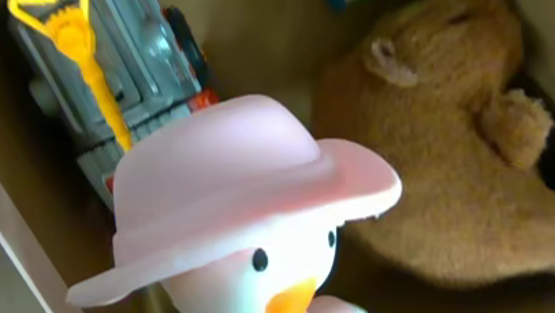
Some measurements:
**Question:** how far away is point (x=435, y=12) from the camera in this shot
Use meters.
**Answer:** It's roughly 0.161 m from the lens.

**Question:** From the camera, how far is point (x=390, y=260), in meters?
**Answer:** The camera is 0.175 m from point (x=390, y=260).

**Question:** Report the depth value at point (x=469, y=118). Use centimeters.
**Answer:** Point (x=469, y=118) sits about 15.9 cm away.

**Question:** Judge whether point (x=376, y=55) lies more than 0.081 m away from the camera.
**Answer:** Yes.

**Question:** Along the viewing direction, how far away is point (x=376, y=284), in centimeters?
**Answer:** About 21.4 cm.

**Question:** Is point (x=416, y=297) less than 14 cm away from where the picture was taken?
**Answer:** No.

